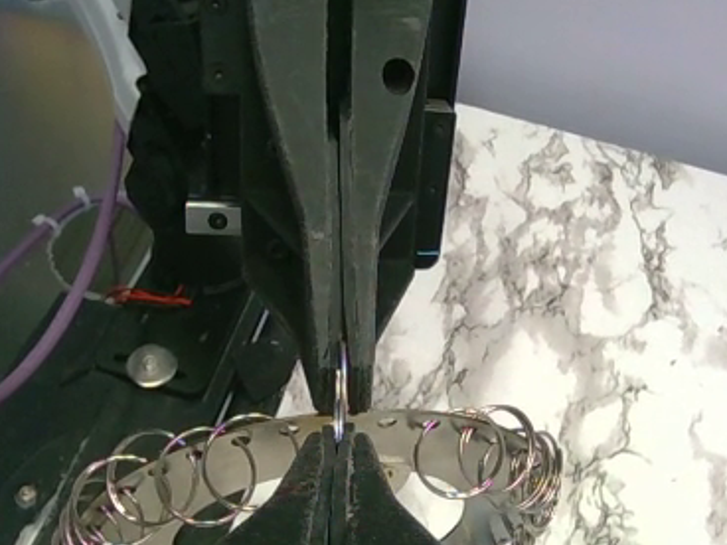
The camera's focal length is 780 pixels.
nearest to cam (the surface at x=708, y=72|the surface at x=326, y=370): the surface at x=326, y=370
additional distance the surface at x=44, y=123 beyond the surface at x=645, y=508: 15.8 cm
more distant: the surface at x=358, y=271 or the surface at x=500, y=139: the surface at x=500, y=139
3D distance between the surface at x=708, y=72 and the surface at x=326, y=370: 58.1 cm
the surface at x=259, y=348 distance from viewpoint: 49.1 cm
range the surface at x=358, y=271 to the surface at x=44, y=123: 49.9 cm
